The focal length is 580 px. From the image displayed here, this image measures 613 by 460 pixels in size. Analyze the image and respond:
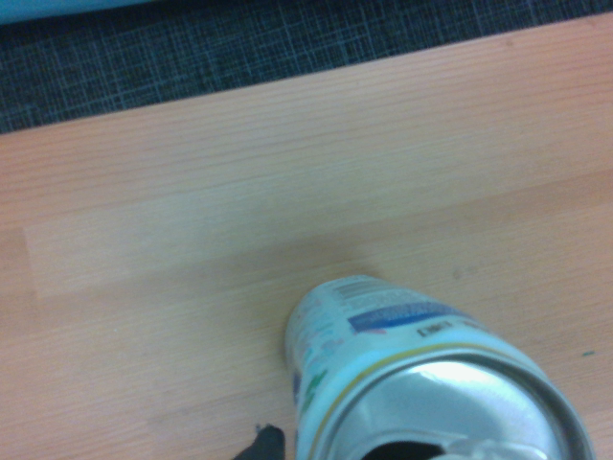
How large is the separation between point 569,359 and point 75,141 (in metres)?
0.211

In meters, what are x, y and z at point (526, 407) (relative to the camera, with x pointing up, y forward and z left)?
(-0.037, 0.123, -0.046)

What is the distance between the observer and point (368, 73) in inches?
9.17

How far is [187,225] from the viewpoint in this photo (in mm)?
225

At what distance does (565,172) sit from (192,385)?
0.561 ft

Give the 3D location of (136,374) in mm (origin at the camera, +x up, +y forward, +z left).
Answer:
(-54, 221, 64)

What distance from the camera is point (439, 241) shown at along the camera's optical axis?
23.3 centimetres

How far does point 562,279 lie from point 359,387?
0.149 meters

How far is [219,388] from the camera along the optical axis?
8.77 inches

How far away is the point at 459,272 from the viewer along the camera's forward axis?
23.2 centimetres

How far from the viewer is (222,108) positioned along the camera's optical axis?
0.228 meters

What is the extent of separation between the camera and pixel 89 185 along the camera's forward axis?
22.3 centimetres

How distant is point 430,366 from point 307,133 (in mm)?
131

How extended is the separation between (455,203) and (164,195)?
0.378 ft

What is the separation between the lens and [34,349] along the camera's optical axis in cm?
21.9

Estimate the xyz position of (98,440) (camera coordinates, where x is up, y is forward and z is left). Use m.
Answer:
(-0.078, 0.218, 0.078)

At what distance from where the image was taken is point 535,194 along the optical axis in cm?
23.6

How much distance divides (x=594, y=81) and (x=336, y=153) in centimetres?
11.1
